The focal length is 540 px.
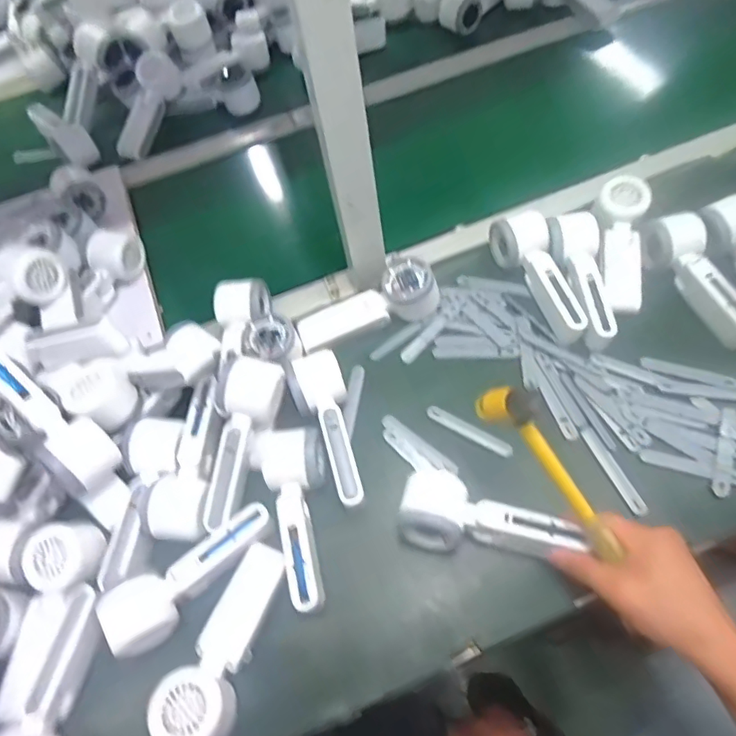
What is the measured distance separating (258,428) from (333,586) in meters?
0.167

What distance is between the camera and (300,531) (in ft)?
1.621

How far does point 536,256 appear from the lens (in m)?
0.613

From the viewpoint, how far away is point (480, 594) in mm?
485

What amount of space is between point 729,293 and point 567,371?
186 mm

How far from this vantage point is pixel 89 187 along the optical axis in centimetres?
72.3

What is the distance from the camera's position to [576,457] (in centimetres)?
54.3

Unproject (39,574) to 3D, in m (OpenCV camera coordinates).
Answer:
(-0.295, 0.185, 0.487)

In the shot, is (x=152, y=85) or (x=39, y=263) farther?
(x=152, y=85)

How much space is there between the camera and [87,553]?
49.9 cm

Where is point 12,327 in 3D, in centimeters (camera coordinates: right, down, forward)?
(-37.7, -4.3, 57.8)

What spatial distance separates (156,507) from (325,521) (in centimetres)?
16.0

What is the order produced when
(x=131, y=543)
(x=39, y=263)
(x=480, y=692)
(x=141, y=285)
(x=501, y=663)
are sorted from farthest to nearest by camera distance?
(x=501, y=663), (x=480, y=692), (x=141, y=285), (x=39, y=263), (x=131, y=543)

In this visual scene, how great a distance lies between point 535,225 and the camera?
0.625 metres

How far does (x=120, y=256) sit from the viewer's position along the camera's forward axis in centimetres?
66.0

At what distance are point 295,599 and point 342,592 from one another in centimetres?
4.4

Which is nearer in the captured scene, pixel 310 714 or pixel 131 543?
pixel 310 714

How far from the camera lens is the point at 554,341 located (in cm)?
60.2

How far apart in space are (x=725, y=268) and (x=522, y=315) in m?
0.230

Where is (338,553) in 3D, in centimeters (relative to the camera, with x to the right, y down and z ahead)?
(-2.7, 17.1, 50.1)

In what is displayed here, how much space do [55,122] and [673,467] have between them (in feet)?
3.075

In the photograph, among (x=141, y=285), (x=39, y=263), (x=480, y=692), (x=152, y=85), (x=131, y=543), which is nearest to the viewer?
(x=131, y=543)

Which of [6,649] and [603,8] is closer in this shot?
[6,649]
